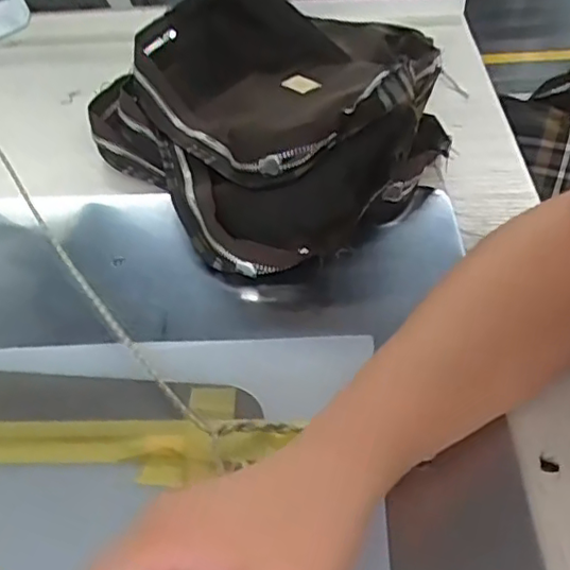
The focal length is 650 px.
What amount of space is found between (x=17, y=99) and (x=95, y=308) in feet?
1.138

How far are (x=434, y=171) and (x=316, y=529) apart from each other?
328 mm

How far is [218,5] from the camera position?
0.561m

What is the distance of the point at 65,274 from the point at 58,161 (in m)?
0.175

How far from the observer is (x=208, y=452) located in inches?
12.54

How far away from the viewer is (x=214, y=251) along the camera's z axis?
1.369 ft

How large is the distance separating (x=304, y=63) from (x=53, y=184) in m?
0.228

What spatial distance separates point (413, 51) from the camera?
0.640 meters

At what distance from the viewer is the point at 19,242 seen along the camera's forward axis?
42.6 centimetres

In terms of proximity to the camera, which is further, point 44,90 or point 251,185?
point 44,90

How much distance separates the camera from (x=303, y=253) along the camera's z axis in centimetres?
40.4

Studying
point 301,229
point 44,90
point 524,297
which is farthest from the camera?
point 44,90

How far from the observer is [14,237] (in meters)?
0.430

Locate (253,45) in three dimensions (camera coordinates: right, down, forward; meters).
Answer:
(-0.027, -0.200, 0.561)

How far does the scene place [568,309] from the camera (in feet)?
1.021

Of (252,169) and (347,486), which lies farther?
(252,169)

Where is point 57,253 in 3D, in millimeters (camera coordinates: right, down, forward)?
(-146, -20, 420)

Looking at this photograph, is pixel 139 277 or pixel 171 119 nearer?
pixel 139 277

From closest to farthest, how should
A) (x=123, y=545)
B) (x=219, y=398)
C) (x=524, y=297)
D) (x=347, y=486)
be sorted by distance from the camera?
1. (x=123, y=545)
2. (x=347, y=486)
3. (x=524, y=297)
4. (x=219, y=398)

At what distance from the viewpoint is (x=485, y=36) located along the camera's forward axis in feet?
7.915

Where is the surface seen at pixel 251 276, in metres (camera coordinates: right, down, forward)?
(-0.021, -0.005, 0.409)

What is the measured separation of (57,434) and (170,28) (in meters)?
0.378

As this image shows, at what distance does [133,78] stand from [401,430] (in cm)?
38.9
